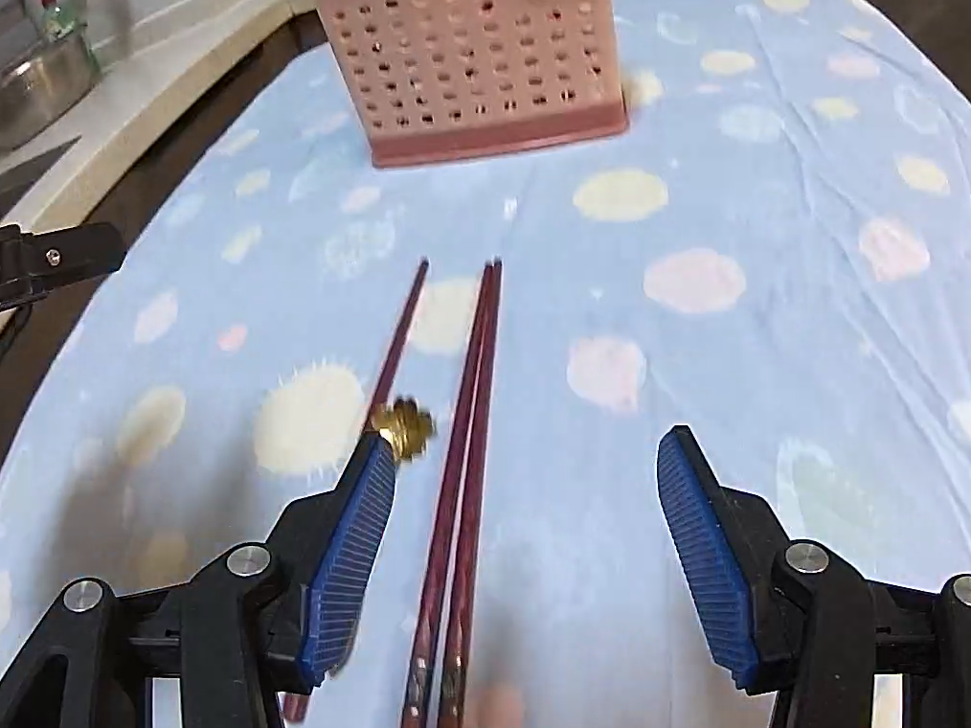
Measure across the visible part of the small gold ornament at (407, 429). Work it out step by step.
True size ≈ 2.6 cm
Endpoints: (388, 403), (424, 452)
Apparent size = √((424 - 388)² + (452 - 403)²) = 61 px
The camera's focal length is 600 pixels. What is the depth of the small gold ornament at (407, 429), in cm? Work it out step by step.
Depth = focal length · true size / apparent size = 600 · 2.6 / 61 = 25.6 cm
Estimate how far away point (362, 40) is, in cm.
34.2
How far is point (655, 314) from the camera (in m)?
0.267
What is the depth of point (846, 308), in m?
0.245
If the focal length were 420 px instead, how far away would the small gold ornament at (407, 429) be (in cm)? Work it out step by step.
Depth = focal length · true size / apparent size = 420 · 2.6 / 61 = 17.9 cm
